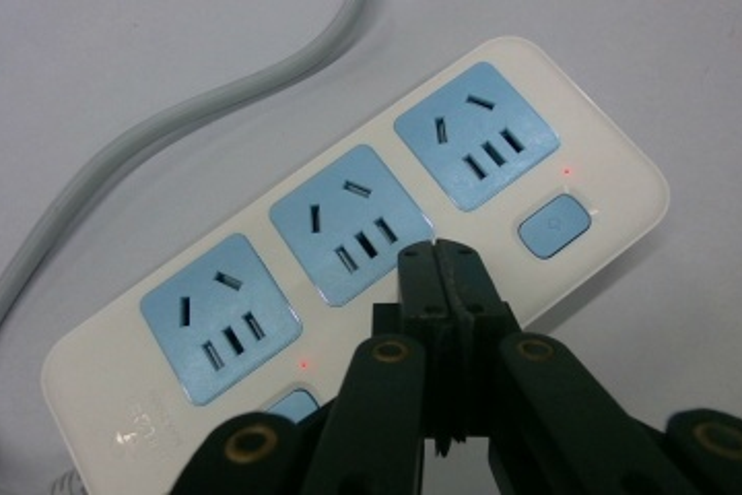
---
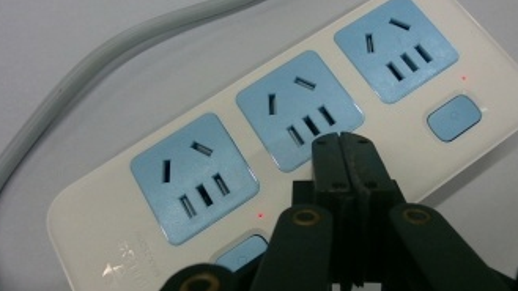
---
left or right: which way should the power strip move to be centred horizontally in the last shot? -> left
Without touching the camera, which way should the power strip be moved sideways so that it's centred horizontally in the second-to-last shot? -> left
